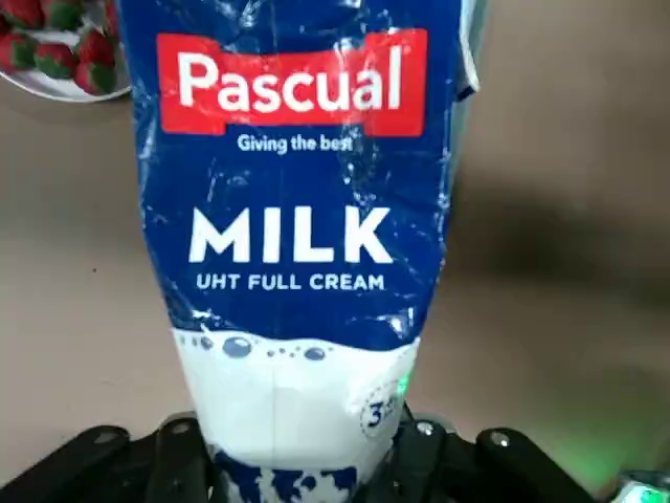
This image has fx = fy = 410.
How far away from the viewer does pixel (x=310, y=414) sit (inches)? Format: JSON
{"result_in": 3.2}

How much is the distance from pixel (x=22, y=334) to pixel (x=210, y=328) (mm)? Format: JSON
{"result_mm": 425}

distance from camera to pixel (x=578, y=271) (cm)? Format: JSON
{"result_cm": 52.7}

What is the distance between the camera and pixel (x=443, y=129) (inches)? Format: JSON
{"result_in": 2.8}

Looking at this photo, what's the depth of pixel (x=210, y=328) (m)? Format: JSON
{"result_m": 0.079}

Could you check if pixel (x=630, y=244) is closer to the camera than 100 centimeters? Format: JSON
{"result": true}

